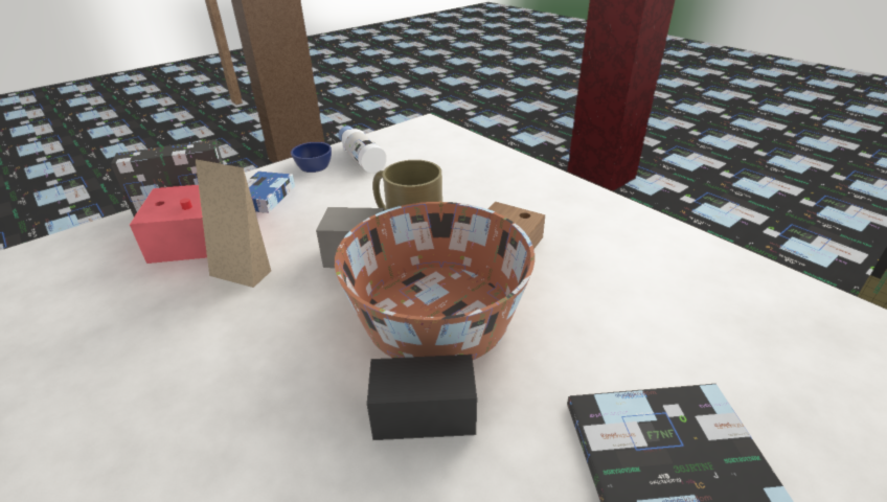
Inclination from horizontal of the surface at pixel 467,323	77°
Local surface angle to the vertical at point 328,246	0°
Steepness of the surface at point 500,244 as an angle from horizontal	76°
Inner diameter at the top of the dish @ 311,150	6 cm
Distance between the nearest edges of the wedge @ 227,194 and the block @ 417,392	23 cm
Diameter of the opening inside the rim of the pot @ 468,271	19 cm
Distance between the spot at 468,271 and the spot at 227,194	29 cm
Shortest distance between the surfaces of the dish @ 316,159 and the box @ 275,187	4 cm
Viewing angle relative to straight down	54°
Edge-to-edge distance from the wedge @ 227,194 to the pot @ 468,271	12 cm
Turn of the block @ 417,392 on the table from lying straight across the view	3°
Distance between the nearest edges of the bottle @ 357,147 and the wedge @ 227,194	26 cm
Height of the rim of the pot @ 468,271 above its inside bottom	8 cm
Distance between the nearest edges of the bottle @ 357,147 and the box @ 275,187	11 cm
